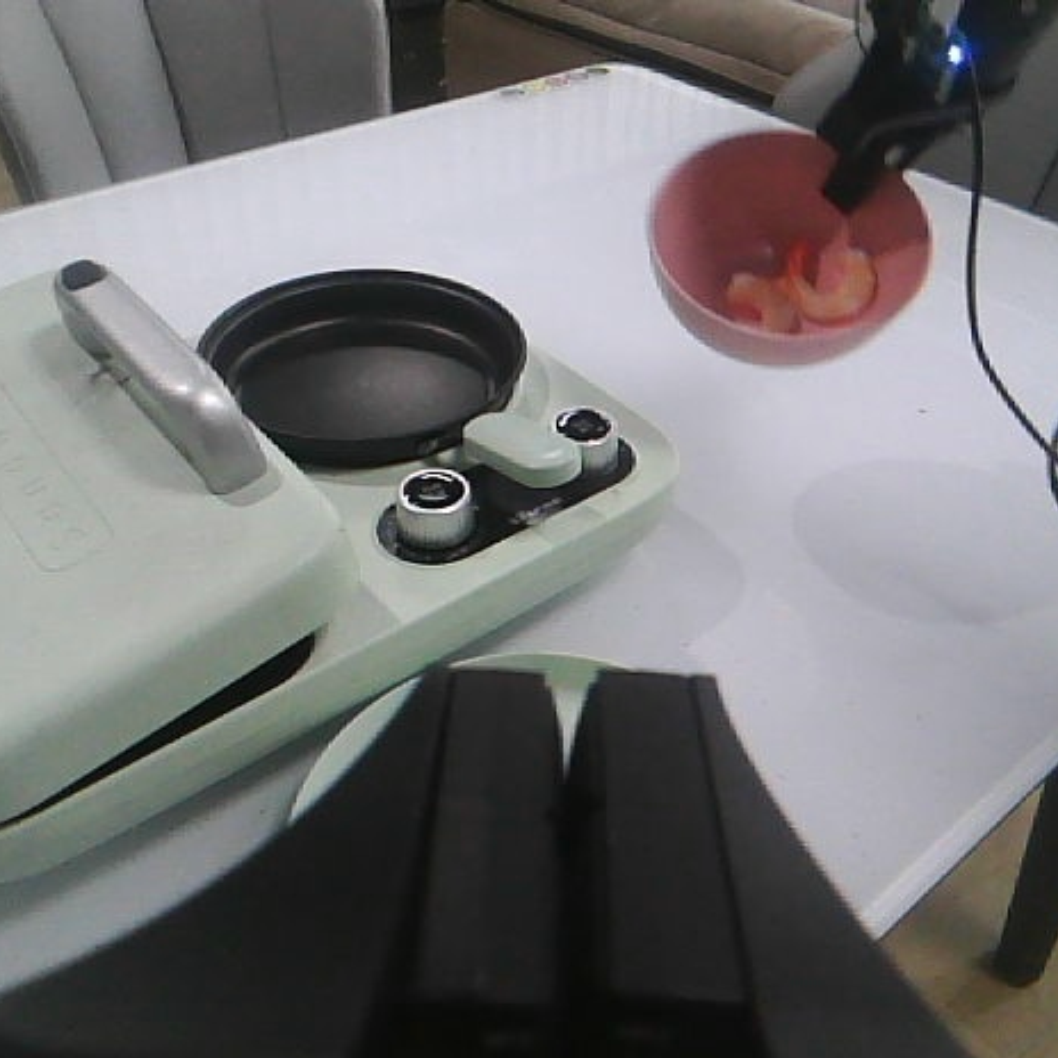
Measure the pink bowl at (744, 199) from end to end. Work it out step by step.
True span ≈ 12.4 cm
Edge pixels: (650, 247), (929, 247)
Span in the image = 929 - 650 = 279 px
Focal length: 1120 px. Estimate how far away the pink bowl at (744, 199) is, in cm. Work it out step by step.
Depth = focal length * true span / span in the image = 1120 * 12.4 / 279 = 49.8 cm
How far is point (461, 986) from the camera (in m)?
0.07
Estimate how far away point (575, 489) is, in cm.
52.3
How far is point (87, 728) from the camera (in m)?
0.37
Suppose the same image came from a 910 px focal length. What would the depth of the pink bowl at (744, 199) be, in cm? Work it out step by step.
Depth = focal length * true span / span in the image = 910 * 12.4 / 279 = 40.4 cm
